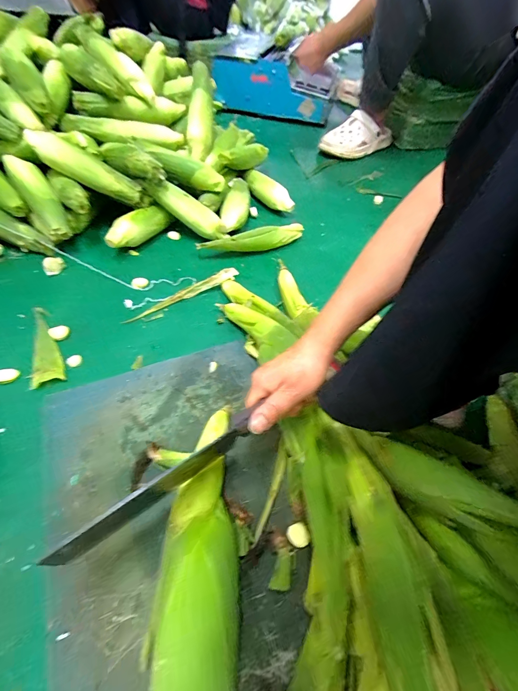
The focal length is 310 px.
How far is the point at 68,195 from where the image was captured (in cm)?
61.3

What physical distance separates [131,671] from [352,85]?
6.232 feet

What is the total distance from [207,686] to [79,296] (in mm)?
582

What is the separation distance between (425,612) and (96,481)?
36.2 centimetres

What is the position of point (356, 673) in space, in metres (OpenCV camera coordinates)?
(0.084, 0.283, 0.268)

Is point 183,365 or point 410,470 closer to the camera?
point 410,470

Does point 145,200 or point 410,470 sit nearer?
point 410,470

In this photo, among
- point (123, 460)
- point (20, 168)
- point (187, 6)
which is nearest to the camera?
point (123, 460)

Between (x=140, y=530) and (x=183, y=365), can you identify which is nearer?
(x=140, y=530)

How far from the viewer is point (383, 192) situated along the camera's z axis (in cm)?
89.4

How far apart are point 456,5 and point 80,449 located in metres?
1.356

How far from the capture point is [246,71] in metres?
1.114

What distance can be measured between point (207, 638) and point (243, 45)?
1924 millimetres

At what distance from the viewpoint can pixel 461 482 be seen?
12.56 inches

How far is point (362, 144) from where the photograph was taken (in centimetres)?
102.9

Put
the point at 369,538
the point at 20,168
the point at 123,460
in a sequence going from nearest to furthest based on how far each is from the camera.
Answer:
the point at 369,538 → the point at 123,460 → the point at 20,168

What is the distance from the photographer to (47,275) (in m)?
0.618

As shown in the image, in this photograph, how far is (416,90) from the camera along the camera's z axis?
982 millimetres

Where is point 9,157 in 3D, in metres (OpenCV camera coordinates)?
(-0.515, -0.389, 0.642)

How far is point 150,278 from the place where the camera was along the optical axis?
0.620 metres

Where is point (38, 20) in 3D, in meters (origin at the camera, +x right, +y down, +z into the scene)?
(-0.582, -0.858, 0.822)

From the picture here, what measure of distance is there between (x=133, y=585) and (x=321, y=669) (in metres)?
0.195

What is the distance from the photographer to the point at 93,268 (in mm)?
619
